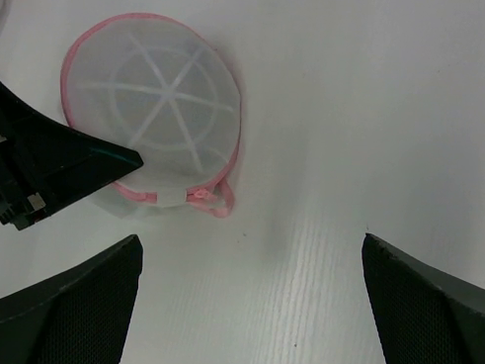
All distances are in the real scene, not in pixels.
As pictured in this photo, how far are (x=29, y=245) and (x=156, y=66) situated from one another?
0.971ft

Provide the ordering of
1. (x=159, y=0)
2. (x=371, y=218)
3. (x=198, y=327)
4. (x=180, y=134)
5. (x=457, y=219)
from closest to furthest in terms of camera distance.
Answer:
(x=457, y=219) < (x=371, y=218) < (x=180, y=134) < (x=198, y=327) < (x=159, y=0)

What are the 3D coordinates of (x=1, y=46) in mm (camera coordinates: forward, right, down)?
(599, -367, -207)

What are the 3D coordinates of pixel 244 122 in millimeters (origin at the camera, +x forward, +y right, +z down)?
(358, 2, -54)

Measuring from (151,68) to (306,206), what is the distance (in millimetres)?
166

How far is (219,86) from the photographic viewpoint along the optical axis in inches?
13.42

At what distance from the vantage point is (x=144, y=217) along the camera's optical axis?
1.283 ft

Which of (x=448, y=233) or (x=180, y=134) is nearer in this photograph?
(x=448, y=233)

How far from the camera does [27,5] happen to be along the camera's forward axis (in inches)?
23.14

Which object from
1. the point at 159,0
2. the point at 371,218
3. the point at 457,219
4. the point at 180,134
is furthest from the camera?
the point at 159,0

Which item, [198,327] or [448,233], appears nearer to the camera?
[448,233]

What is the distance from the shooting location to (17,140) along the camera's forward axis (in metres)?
0.239

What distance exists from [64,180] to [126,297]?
0.163 metres

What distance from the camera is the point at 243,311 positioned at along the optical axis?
320 millimetres

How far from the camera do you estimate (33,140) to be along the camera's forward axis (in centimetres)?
25.9

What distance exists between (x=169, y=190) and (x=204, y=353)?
143 millimetres

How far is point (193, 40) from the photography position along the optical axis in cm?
34.1

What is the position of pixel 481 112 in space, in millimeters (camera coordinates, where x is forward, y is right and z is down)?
(266, 169, -49)

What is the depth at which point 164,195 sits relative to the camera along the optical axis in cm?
31.4

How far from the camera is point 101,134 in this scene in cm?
28.7

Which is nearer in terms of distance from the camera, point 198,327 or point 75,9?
point 198,327

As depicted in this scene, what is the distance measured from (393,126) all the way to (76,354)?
0.266 m

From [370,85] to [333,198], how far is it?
9.6 cm
